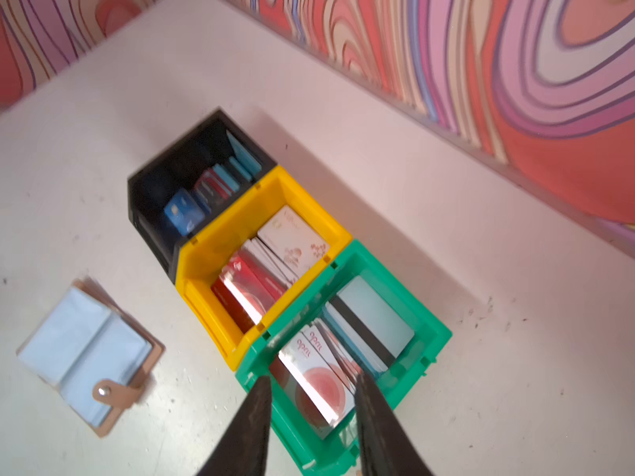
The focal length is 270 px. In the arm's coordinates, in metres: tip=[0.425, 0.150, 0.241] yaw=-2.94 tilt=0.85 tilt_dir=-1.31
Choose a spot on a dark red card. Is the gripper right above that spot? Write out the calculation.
Dark red card: at (243, 288)
Going straight down, the gripper lands at: (325, 365)
Offset right in the image ≈ -0.099 m
Offset up in the image ≈ 0.080 m
Image right, in the arm's axes = (cos(yaw), sin(yaw)) = (cos(-2.94), sin(-2.94)) = (-0.980, -0.200)
Image up, in the arm's axes = (-sin(yaw), cos(yaw)) = (0.200, -0.980)
Move = offset right · image right + offset up · image up = -0.099 · (-0.980, -0.200) + 0.080 · (0.200, -0.980) = (0.113, -0.059) m
New position = tip + move = (0.425, 0.150) + (0.113, -0.059) = (0.538, 0.091) m
Length of the move = √(0.113² + (-0.059)²) = 0.127 m
Lined up (within 0.02 m)? 0.127 ≥ 0.02, so no
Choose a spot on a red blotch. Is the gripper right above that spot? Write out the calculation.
Red blotch: at (315, 383)
Going straight down, the gripper lands at: (325, 365)
Offset right in the image ≈ -0.011 m
Offset up in the image ≈ -0.017 m
Image right, in the arm's axes = (cos(yaw), sin(yaw)) = (cos(-2.94), sin(-2.94)) = (-0.980, -0.200)
Image up, in the arm's axes = (-sin(yaw), cos(yaw)) = (0.200, -0.980)
Move = offset right · image right + offset up · image up = -0.011 · (-0.980, -0.200) + (-0.017) · (0.200, -0.980) = (0.007, 0.019) m
New position = tip + move = (0.425, 0.150) + (0.007, 0.019) = (0.432, 0.169) m
Length of the move = √(0.007² + 0.019²) = 0.02025 m
Lined up (within 0.02 m)? 0.02025 ≥ 0.02, so no
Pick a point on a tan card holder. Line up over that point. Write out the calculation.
Tan card holder: at (88, 354)
Going straight down, the gripper lands at: (325, 365)
Offset right in the image ≈ -0.289 m
Offset up in the image ≈ 0.011 m
Image right, in the arm's axes = (cos(yaw), sin(yaw)) = (cos(-2.94), sin(-2.94)) = (-0.980, -0.200)
Image up, in the arm's axes = (-sin(yaw), cos(yaw)) = (0.200, -0.980)
Move = offset right · image right + offset up · image up = -0.289 · (-0.980, -0.200) + 0.011 · (0.200, -0.980) = (0.285, 0.047) m
New position = tip + move = (0.425, 0.150) + (0.285, 0.047) = (0.710, 0.197) m
Length of the move = √(0.285² + 0.047²) = 0.289 m
Lined up before moving (within 0.02 m)? 0.289 ≥ 0.02, so no
